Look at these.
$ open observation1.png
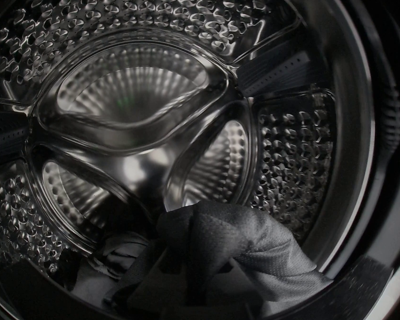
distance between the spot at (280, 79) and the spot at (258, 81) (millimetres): 33
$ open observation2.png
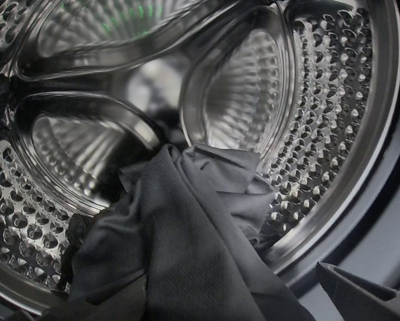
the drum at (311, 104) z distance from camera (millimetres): 228
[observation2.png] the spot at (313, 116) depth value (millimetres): 224
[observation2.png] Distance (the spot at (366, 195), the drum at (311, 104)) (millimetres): 211
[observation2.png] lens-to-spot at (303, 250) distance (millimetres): 99
